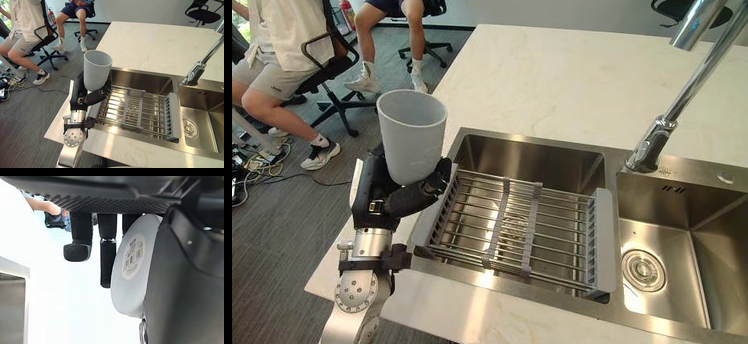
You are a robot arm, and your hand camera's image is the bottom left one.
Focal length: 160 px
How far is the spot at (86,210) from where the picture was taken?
9 centimetres
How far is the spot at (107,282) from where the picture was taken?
16 centimetres
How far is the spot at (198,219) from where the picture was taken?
5 centimetres
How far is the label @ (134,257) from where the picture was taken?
9 centimetres
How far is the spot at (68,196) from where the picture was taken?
7 centimetres
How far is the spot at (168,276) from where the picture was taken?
5 centimetres
